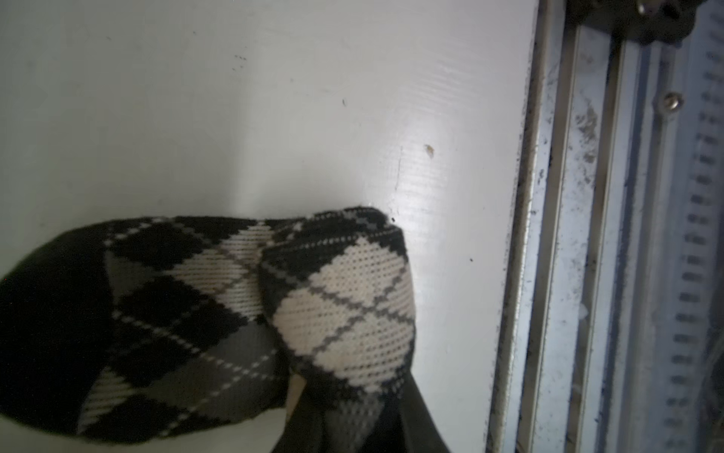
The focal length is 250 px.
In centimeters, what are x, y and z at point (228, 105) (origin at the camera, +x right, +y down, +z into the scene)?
(-5.5, -4.6, 10.4)

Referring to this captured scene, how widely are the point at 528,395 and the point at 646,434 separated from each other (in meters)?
0.077

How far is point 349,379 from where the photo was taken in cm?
6.1

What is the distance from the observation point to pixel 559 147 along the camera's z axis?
132 millimetres

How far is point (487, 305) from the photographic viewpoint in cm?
12.6

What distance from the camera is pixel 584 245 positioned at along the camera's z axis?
135mm

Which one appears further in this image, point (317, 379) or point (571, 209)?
point (571, 209)

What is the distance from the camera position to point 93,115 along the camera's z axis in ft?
0.313

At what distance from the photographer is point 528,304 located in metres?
0.129

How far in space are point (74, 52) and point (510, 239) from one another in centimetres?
19.7

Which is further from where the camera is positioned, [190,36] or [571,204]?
[571,204]

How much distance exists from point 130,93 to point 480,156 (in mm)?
151

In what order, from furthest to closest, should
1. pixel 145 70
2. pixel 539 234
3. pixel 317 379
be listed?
pixel 539 234, pixel 145 70, pixel 317 379

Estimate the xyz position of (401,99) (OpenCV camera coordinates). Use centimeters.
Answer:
(1.8, -5.5, 11.7)

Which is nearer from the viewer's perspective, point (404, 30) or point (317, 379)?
point (317, 379)

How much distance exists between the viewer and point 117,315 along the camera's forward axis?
0.253 ft

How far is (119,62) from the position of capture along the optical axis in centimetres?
9.7

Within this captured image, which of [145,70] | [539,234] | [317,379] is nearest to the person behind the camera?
[317,379]

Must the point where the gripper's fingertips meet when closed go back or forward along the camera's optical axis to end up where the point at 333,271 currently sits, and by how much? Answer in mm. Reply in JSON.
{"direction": "back", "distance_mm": 29}

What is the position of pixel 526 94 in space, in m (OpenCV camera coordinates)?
(0.084, -0.063, 0.129)

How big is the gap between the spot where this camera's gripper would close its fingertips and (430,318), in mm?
44

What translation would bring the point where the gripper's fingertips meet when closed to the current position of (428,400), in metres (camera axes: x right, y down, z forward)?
(0.032, 0.027, 0.027)

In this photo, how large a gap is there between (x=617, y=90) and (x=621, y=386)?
0.494ft

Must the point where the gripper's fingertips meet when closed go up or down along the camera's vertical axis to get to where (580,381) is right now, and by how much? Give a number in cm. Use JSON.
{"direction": "down", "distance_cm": 2.6}

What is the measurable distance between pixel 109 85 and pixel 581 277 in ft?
0.751

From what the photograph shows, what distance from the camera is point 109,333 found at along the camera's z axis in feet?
0.250

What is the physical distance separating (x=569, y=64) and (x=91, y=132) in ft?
0.720
